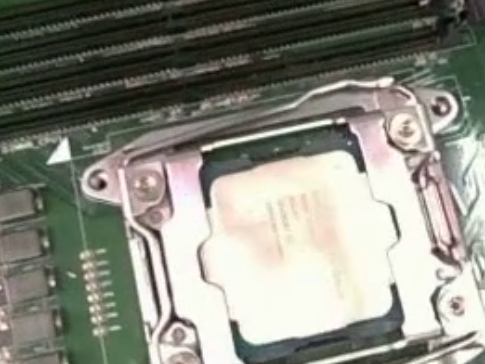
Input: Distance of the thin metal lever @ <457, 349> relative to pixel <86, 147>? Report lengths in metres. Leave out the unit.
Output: 0.108
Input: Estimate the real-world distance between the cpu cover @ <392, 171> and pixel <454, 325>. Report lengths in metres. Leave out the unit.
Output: 0.041
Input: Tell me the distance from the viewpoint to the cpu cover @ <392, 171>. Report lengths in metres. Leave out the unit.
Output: 0.191
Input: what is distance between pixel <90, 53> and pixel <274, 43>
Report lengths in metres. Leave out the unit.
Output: 0.051
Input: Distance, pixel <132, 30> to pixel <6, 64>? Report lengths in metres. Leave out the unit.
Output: 0.035
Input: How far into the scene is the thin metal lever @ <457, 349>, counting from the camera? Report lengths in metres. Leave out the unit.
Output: 0.188
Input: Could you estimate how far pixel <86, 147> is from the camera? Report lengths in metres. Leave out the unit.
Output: 0.197
